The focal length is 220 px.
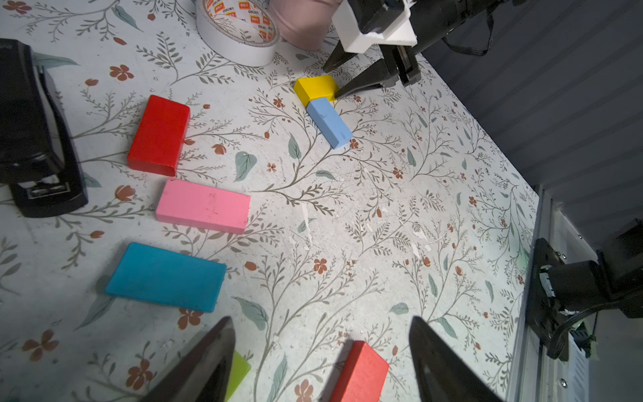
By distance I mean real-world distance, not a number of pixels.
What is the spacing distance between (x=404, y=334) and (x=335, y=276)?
88 mm

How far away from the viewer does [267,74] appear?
10.94 inches

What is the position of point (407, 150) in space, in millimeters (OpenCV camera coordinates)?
(136, -74, 354)

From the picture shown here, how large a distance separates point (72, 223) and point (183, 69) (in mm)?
162

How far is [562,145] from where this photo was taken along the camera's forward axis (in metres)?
0.51

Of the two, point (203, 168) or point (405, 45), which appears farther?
point (405, 45)

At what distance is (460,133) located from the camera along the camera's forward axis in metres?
0.47

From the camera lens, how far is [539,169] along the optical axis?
1.824 ft

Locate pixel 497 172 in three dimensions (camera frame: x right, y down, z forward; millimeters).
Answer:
(375, -57, 478)

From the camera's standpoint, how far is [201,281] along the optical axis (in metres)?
0.15

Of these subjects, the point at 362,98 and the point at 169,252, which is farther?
the point at 362,98

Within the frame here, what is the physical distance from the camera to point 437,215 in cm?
32.1

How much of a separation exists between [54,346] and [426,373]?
185mm

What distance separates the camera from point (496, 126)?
0.57m

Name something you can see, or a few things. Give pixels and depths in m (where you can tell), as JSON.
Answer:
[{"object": "pink block", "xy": [203, 206], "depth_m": 0.169}, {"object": "black stapler", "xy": [34, 138]}, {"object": "teal block", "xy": [164, 276], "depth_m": 0.141}, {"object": "red block", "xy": [158, 135], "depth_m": 0.174}, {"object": "lime green block", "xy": [238, 370], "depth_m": 0.138}]

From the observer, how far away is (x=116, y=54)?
0.20 meters

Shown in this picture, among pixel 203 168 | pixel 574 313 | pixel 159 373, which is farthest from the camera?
pixel 574 313

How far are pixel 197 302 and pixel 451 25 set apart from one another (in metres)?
0.32
